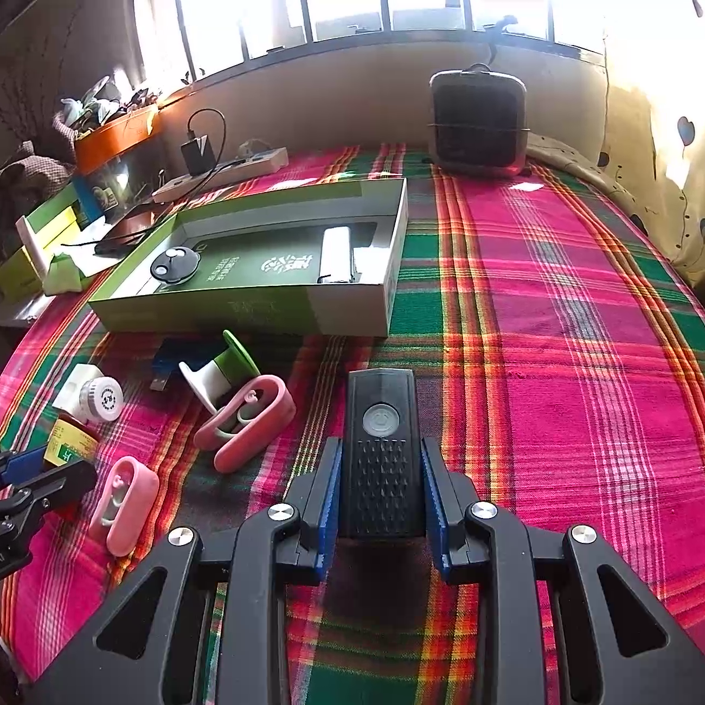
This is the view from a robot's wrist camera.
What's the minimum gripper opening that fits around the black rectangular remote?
About 1.0 inches, judging by the image.
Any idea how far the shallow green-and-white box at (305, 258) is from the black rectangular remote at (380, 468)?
That's roughly 7.1 inches.
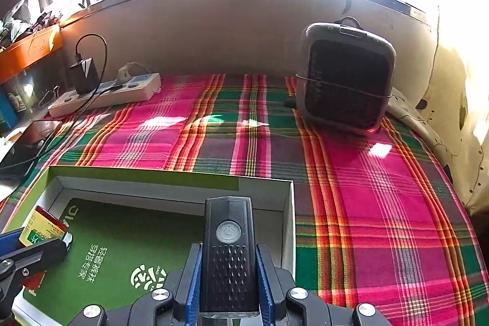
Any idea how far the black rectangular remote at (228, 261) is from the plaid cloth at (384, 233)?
That's roughly 5.7 inches.
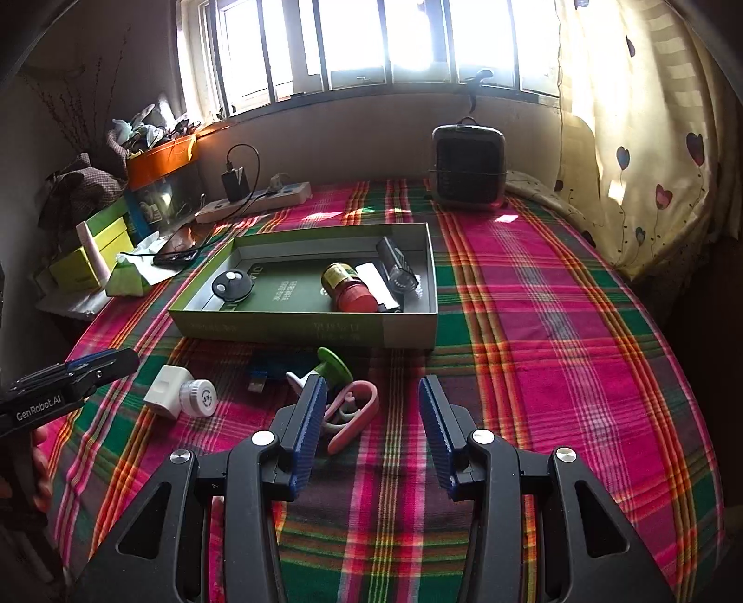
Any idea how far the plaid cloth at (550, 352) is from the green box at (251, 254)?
That's roughly 13.6 inches.
